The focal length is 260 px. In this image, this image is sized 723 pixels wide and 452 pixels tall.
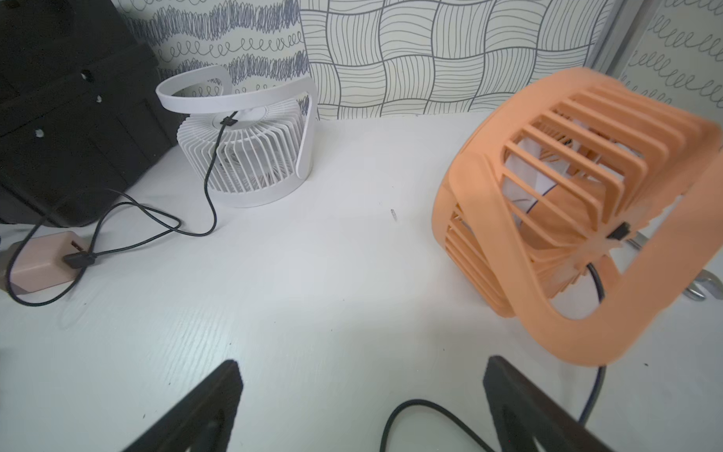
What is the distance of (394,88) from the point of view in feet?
1.35

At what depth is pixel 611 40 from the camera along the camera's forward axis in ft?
1.11

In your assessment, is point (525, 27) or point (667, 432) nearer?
point (667, 432)

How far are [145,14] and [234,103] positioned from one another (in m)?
0.28

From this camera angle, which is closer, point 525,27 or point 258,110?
point 258,110

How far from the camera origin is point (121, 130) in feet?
0.97

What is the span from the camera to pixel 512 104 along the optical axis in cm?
13.2

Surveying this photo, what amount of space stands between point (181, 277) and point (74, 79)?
8.06 inches

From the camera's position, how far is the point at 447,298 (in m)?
0.20

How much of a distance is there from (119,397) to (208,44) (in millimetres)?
420

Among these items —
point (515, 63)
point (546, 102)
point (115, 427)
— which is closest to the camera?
point (546, 102)

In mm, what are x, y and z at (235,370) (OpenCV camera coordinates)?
(-45, 48, 93)

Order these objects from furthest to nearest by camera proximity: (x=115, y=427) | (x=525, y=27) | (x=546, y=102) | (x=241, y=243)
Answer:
(x=525, y=27)
(x=241, y=243)
(x=115, y=427)
(x=546, y=102)

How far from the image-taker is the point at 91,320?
208mm

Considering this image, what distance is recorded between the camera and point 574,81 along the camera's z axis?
5.09 inches

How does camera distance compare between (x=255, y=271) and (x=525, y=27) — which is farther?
(x=525, y=27)

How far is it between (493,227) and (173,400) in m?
0.21

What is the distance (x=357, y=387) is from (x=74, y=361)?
8.06 inches

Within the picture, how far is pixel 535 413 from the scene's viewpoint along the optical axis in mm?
70

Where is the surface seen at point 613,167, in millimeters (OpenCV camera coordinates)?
(111, -24, 116)

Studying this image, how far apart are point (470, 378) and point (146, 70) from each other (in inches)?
17.99

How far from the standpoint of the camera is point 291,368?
0.577 ft

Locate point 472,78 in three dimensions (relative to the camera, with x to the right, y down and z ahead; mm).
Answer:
(169, -209, 399)
